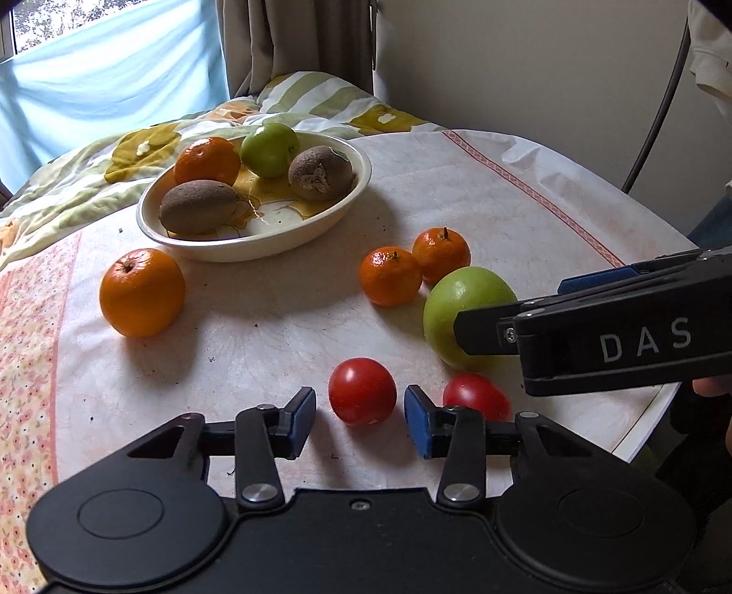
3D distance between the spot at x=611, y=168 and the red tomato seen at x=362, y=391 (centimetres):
84.0
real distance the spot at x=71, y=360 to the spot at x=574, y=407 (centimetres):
32.8
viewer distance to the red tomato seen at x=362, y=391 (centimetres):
14.0
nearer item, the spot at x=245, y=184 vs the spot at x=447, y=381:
spot at x=447, y=381
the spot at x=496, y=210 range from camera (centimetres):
28.8
